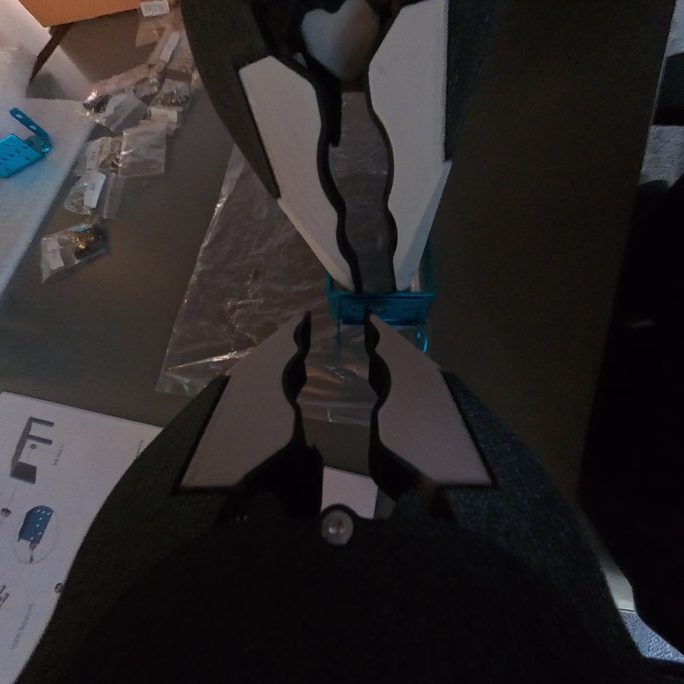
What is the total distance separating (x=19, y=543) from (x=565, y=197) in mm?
417

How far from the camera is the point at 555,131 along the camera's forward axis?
19.8 cm

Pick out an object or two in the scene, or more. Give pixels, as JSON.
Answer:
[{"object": "clear plastic bag", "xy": [252, 281]}, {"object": "small blue metal bracket", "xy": [385, 309]}]

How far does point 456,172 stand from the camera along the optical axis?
7.98 inches

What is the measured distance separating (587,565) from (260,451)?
2.62 inches

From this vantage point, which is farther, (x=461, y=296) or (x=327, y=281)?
(x=461, y=296)

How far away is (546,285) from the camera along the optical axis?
174 millimetres

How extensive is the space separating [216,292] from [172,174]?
0.127 metres

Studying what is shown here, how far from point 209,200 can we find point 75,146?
6.43 inches

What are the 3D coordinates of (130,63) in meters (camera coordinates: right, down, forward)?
(-0.218, -0.287, 0.296)

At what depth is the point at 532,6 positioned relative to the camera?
0.747ft

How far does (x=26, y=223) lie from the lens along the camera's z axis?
25.4 cm

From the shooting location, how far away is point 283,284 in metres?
0.204

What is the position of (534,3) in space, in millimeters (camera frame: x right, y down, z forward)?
(153, -269, 228)

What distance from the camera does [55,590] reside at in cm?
17.4

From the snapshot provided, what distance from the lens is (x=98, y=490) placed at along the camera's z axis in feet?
0.612

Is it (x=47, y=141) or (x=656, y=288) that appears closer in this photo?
(x=656, y=288)

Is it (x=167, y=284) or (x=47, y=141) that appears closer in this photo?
(x=167, y=284)
